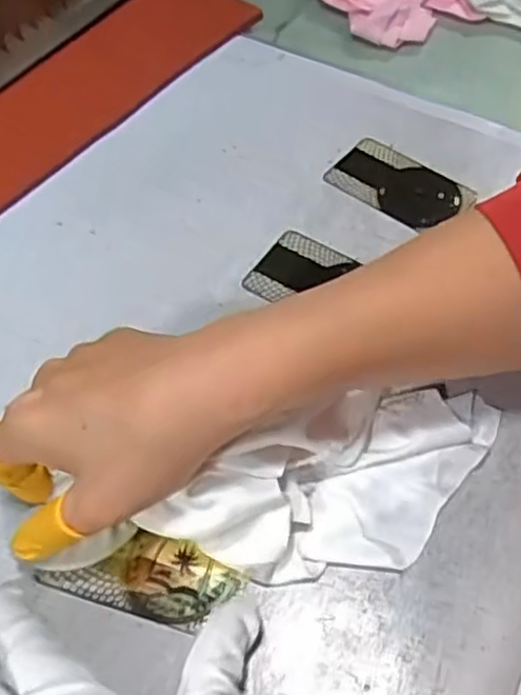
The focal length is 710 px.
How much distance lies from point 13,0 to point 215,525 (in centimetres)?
36.8

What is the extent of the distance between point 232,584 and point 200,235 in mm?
200

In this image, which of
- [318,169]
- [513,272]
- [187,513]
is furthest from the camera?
[318,169]

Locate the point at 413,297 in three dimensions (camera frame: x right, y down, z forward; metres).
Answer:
(0.059, -0.019, 0.270)

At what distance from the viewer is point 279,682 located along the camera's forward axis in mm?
291

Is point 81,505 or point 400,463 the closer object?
point 81,505

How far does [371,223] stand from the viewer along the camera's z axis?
0.41m

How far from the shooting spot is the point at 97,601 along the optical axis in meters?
0.32

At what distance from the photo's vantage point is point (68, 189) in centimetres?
44.2

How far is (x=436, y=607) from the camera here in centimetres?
29.8

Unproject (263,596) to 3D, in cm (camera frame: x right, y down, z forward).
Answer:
(0.3, 10.1, 30.6)

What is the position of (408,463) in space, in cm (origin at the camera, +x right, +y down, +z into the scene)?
(6.8, 5.2, 32.5)

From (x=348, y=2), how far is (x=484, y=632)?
0.45 meters

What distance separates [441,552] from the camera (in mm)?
310

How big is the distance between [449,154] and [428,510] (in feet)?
0.77

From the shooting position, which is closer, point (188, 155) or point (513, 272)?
point (513, 272)

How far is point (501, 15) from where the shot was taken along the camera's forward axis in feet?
1.69

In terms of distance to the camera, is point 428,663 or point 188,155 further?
point 188,155

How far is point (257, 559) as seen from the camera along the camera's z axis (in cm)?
30.2

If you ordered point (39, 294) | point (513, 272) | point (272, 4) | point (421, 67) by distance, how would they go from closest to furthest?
point (513, 272), point (39, 294), point (421, 67), point (272, 4)

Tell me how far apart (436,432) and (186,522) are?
118 millimetres

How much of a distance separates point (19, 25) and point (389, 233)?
284 mm

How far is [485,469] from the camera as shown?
1.070 ft
